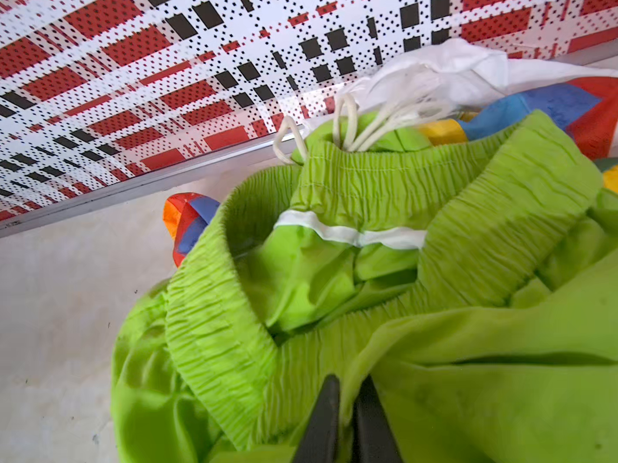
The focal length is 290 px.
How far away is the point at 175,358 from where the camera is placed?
0.162 m

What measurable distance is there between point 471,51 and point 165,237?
1.316 feet

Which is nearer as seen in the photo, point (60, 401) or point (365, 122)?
point (365, 122)

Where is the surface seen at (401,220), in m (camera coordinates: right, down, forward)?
(0.060, -0.007, 0.179)

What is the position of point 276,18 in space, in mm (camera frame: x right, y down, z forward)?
(-30, -199, 294)

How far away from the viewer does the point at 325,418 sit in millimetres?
73

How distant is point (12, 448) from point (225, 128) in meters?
0.435

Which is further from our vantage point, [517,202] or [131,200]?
[131,200]

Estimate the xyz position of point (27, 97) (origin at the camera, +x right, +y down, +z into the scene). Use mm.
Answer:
(-315, -143, 380)

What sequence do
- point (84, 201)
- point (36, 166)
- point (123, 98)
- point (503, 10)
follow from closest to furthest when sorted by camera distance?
1. point (503, 10)
2. point (123, 98)
3. point (36, 166)
4. point (84, 201)

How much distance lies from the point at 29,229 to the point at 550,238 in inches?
27.30

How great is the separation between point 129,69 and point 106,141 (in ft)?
0.481

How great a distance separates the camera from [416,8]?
0.277 m

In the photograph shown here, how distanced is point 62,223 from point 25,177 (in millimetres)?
91

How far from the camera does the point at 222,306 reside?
16.1 cm

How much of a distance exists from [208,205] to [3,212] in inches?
21.26

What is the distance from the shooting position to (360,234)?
18.5cm

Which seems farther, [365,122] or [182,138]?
[182,138]

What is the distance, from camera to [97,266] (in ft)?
1.454

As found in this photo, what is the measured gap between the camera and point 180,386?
0.531 feet

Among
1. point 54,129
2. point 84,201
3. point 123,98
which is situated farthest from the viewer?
point 84,201

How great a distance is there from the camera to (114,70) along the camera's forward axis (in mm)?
349

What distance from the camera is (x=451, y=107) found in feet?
0.715
